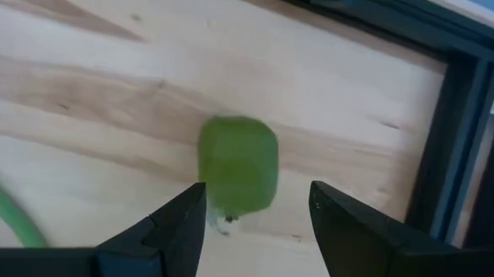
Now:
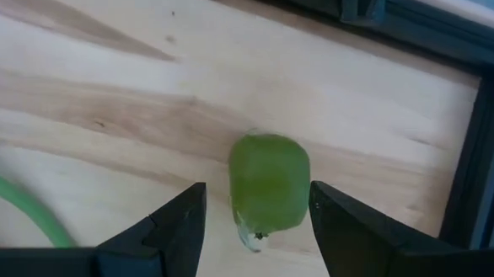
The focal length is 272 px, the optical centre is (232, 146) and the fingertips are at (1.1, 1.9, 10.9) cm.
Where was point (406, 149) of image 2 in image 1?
[378, 133]
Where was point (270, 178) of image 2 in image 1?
[238, 159]
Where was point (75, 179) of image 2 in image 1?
[38, 165]
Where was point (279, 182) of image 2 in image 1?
[249, 165]
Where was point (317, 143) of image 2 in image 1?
[288, 126]
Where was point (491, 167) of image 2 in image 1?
[454, 152]
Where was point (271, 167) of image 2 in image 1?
[239, 149]
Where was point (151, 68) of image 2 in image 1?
[117, 48]
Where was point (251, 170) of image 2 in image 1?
[221, 153]
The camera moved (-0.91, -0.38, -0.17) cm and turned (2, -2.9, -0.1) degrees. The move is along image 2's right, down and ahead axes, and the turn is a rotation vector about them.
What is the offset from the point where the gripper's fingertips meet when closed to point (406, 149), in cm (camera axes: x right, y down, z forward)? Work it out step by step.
Same point in image 1: (378, 133)
Lens distortion: small, but the parallax is too slight for a reliable depth
Depth by eye: about 16.9 cm
Right of the camera: about 11.0 cm
Down from the camera: about 0.2 cm
From the fingertips = (right, down, depth) - fingertips = (11.0, 0.2, 16.9) - (1.1, 1.9, 10.9) = (9.9, -1.7, 6.0) cm
Between the fingers? no
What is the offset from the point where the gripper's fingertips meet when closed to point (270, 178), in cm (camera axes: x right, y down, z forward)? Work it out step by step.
Same point in image 1: (238, 159)
Lens distortion: small
Corrected for the turn = (238, 159) rotated by (-2, 2.9, 0.1) degrees = (252, 169)
Parallax in x = 252 - 270 = -18 px
Pixels from centre = 252 - 232 = 20 px
Depth = (focal length * move right - pixels from centre * move ahead) / parallax = (272 * (-0.91) - 20 * (-0.17)) / (-18) = (-247.52 - (-3.4)) / (-18) = -244.12 / (-18) = 13.6 cm
Right of the camera = (x - centre x) * depth / focal length = (270 - 232) * 13.6 / 272 = 1.9 cm
Down from the camera = (y - centre y) * depth / focal length = (178 - 146) * 13.6 / 272 = 1.6 cm
From the fingertips = (right, down, depth) - fingertips = (1.9, 1.6, 13.6) - (1.1, 1.9, 10.9) = (0.8, -0.3, 2.7) cm
Between the fingers? no
